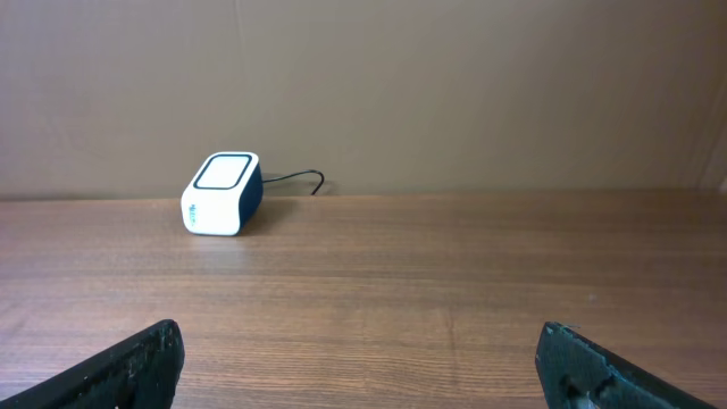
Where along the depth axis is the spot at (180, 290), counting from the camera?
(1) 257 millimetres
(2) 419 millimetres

2

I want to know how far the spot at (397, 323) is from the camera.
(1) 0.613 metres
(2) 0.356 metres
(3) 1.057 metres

2

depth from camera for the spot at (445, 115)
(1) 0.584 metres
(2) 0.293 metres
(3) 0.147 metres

1

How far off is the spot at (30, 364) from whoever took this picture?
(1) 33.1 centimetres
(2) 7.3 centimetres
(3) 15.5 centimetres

1

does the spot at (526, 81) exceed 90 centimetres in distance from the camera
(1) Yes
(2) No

2

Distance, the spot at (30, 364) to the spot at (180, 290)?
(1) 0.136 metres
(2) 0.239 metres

1

